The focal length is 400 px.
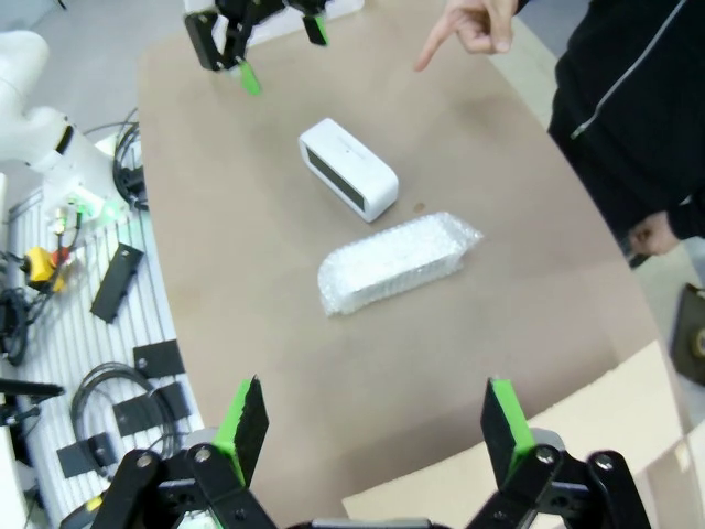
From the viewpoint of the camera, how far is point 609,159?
53.1 cm

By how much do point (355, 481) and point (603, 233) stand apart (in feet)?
1.500

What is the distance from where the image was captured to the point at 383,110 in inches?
22.12

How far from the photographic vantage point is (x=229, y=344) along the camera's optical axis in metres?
0.477

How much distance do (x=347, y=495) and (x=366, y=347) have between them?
177mm

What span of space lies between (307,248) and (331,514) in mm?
328

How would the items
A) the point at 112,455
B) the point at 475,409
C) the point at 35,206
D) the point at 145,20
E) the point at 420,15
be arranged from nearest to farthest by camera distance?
the point at 475,409 → the point at 112,455 → the point at 420,15 → the point at 35,206 → the point at 145,20

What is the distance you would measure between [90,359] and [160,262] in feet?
1.024

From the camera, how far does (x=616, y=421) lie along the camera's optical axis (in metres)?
0.304

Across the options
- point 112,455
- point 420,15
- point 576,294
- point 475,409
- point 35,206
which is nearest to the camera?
point 475,409

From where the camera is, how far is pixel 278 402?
1.481 feet

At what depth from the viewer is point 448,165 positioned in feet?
1.722

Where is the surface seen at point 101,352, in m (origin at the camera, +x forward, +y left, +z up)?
(0.638, 0.471, -0.148)

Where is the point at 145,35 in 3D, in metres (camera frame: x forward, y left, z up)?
(1.981, 1.317, 1.510)

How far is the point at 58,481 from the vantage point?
556 millimetres

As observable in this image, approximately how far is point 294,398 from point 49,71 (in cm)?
314.2

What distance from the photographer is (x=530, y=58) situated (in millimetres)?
1712

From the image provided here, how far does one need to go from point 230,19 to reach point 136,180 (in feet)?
1.732

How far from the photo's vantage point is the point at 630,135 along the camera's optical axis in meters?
0.466

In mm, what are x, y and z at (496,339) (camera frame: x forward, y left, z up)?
(452, -170, -79)

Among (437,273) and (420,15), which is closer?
(437,273)

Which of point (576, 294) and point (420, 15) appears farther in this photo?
point (420, 15)

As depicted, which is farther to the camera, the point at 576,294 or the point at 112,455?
the point at 112,455
